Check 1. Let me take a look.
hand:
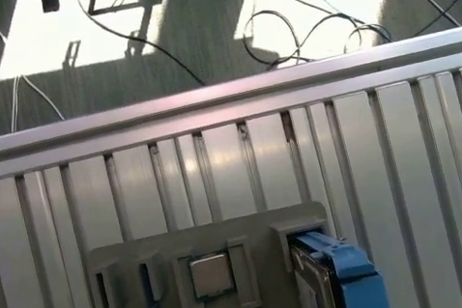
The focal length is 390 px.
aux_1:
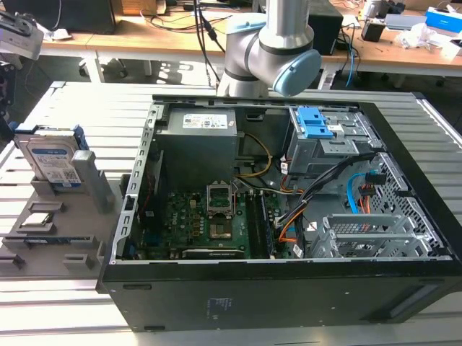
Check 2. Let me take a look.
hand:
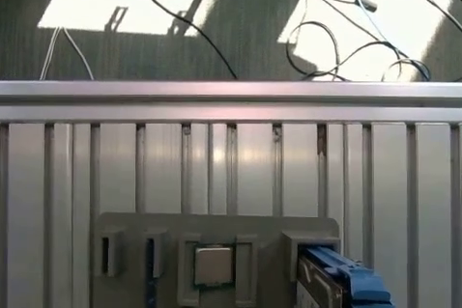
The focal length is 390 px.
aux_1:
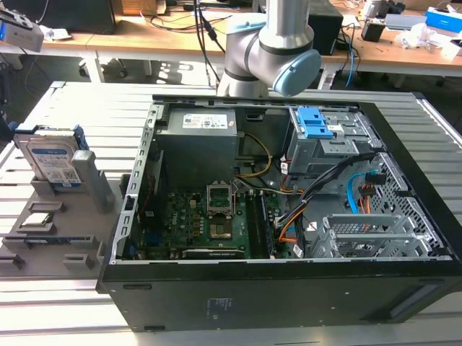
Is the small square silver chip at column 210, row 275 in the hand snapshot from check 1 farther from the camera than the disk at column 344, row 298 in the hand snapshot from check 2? Yes.
